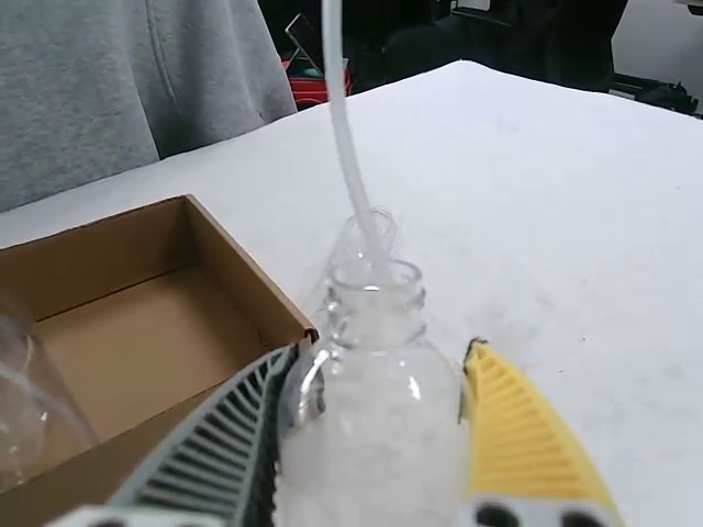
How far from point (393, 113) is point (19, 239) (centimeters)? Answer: About 37.3 centimeters.
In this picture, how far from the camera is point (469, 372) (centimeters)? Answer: Point (469, 372) sits about 11.1 centimeters away.
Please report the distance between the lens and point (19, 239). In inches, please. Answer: Somewhere near 14.7 inches.
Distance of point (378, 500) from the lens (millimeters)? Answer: That's 100 millimeters.
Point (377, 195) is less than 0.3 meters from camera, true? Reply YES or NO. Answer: NO
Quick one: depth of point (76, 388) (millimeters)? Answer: Around 253 millimeters.
